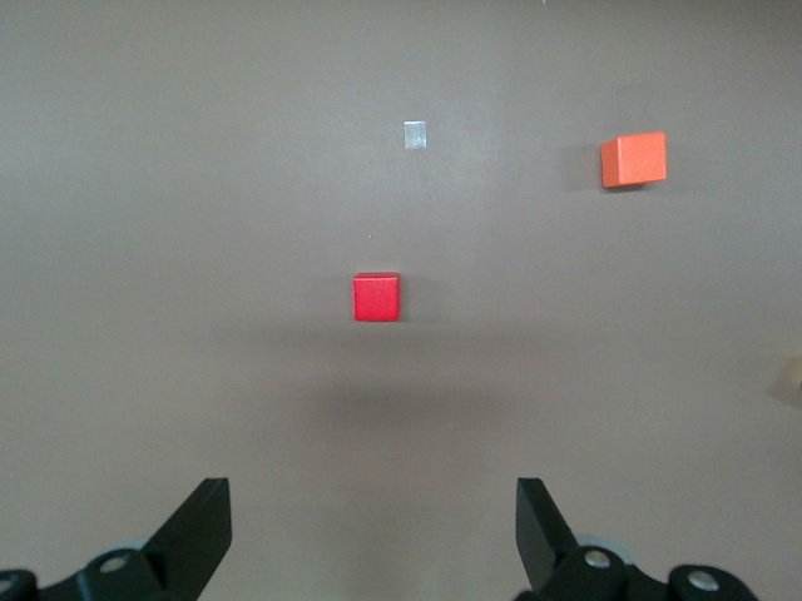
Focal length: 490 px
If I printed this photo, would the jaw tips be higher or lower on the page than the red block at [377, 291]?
In the photo, the jaw tips appear lower than the red block at [377, 291].
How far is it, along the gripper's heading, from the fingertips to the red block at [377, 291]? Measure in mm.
I'd say 375 millimeters.
